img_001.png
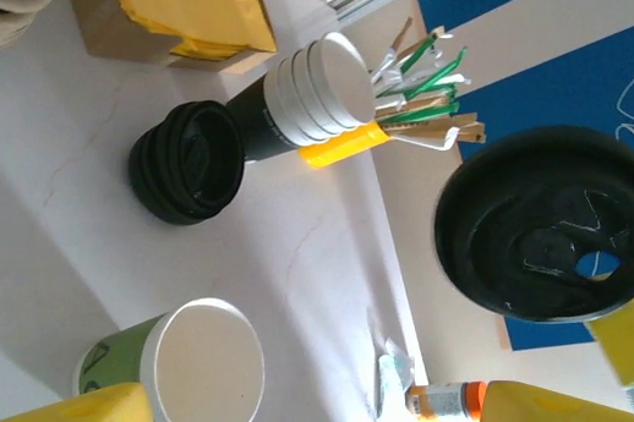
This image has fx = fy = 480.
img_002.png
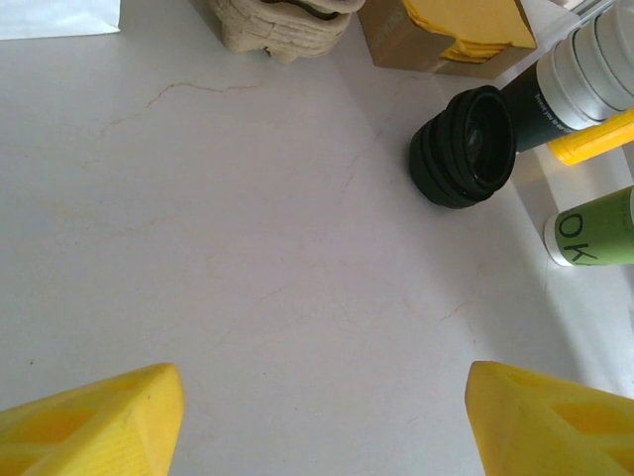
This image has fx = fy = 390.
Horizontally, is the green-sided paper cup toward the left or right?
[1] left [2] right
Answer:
2
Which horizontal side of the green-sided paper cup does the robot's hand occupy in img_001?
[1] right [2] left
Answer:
1
